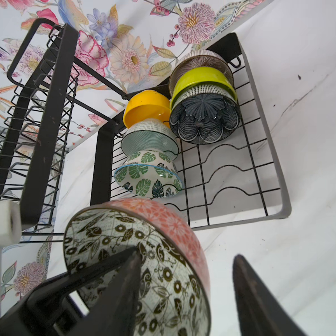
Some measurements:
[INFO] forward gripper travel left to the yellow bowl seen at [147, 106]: 30.0 cm
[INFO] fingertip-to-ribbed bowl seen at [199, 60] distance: 28.3 cm
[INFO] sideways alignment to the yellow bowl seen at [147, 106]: Left 6.6 cm
